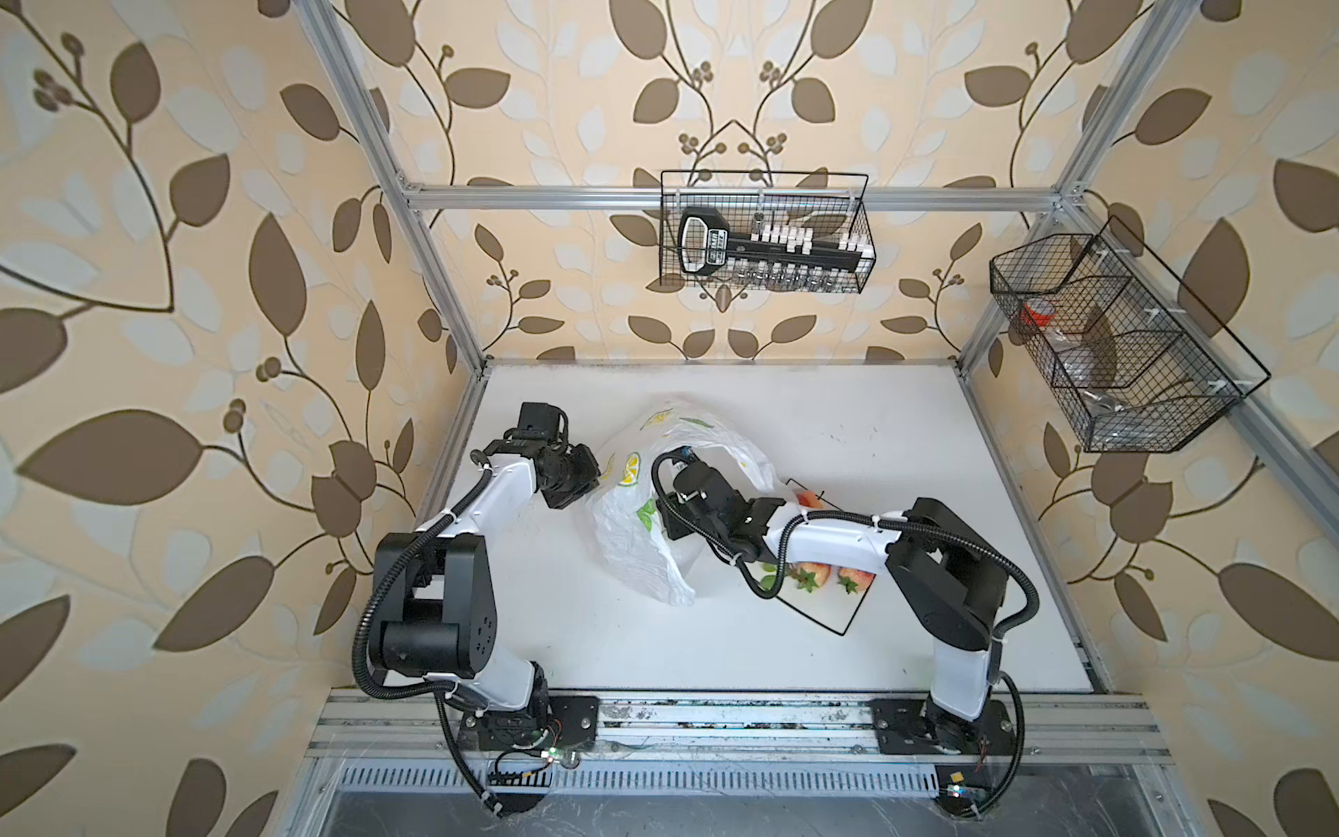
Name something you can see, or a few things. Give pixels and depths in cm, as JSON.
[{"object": "aluminium base rail", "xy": [647, 744], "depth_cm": 73.8}, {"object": "black handled tool in basket", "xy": [706, 245], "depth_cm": 86.2}, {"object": "red item in right basket", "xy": [1038, 311], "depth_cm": 89.5}]
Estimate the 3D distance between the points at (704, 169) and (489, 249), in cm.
46.3
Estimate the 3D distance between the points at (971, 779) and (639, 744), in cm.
46.9
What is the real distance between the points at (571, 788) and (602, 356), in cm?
85.7
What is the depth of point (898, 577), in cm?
48.6
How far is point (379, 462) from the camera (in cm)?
90.7
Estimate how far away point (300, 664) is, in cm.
72.0
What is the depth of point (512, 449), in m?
0.662
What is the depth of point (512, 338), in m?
1.223
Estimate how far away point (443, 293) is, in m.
1.104
